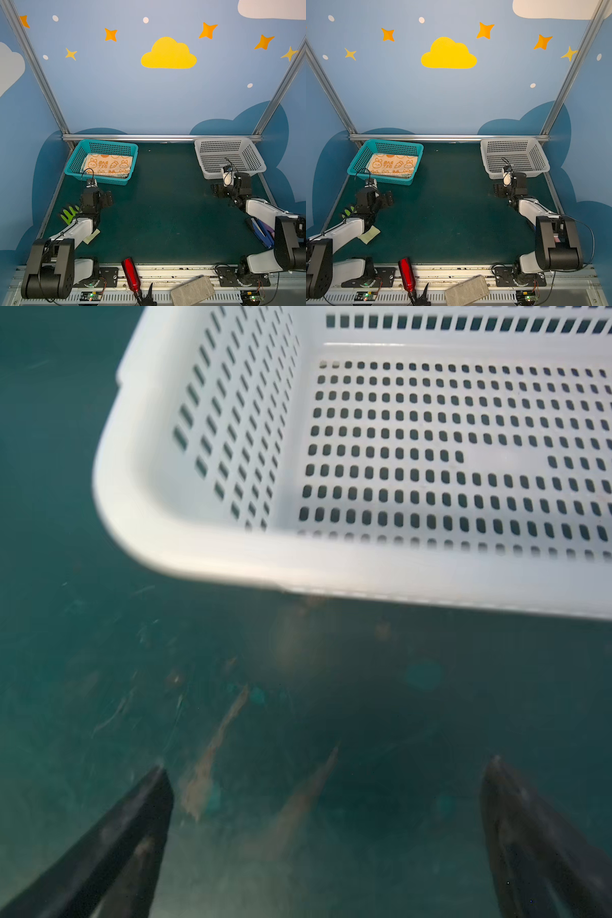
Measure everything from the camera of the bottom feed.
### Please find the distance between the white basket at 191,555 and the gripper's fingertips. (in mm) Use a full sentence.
The gap between the jaw tips and the white basket at 191,555 is about 67 millimetres.

